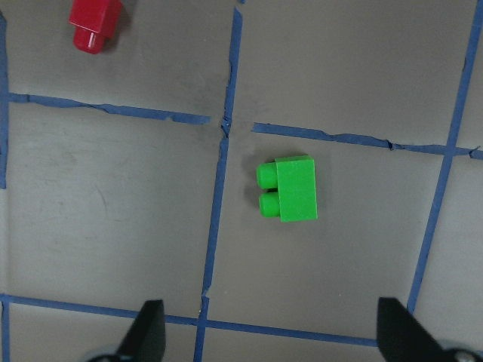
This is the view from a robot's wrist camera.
Is the green block still farther away than 0.46 meters along the line the tool tip is pointing? True or false?
False

For the green block, give the up-or-down offset from the gripper's boresight in the wrist image. Answer in a sentence.
Offset is 0.040 meters up.

How far do the fingertips need to slide left or right to match up with the green block? Tell me briefly.
About 0.032 meters to the right, I think.

